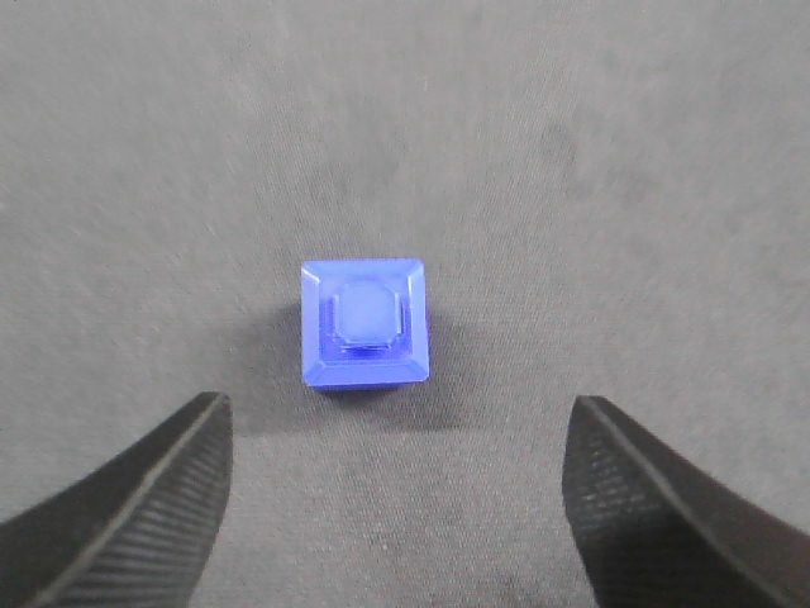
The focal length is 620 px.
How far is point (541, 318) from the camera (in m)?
0.31
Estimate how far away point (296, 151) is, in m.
0.31
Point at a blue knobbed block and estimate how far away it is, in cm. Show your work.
Pixel: (363, 310)
Opposite edges: (362, 260), (366, 387)
Apparent size = sqrt((366 - 362)**2 + (387 - 260)**2) = 127 px
Actual size ~ 4.6 cm
Depth = focal length * actual size / apparent size = 620 * 4.6 / 127 = 22.5 cm
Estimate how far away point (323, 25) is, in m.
0.33
